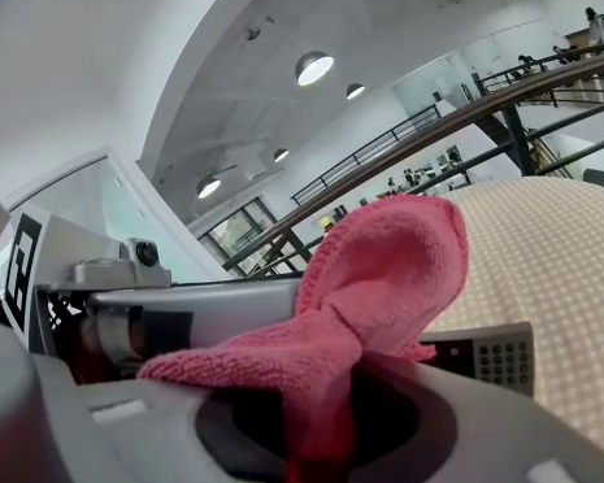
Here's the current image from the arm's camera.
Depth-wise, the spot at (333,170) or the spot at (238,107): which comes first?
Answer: Between the spot at (333,170) and the spot at (238,107), the one closer to the camera is the spot at (238,107).
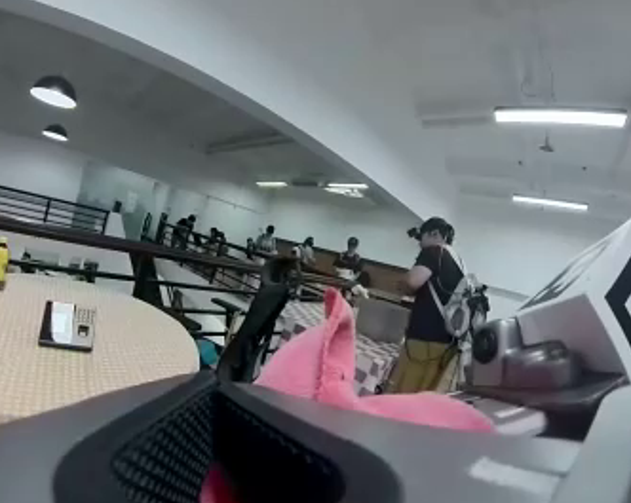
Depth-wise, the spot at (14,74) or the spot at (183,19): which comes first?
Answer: Between the spot at (14,74) and the spot at (183,19), the one closer to the camera is the spot at (183,19).
